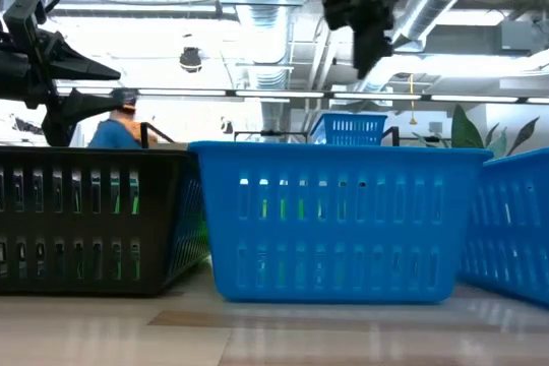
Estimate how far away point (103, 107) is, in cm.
43.4
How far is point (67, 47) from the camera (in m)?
0.393
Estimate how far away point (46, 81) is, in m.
0.405
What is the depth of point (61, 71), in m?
0.374
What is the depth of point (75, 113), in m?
0.423
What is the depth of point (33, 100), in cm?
39.9
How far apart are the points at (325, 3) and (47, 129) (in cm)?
44.7
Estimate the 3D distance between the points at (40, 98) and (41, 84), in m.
0.026
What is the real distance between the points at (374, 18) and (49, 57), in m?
0.422
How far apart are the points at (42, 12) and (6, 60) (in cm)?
6.8
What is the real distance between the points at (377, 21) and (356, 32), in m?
0.032
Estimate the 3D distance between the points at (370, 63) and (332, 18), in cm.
9.9
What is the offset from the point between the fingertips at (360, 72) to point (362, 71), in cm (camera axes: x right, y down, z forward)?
0.8, -0.8, 1.8
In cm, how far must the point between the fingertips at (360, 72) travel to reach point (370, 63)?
3.3
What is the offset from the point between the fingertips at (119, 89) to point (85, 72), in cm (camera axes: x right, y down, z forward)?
-2.0, -0.8, -4.3
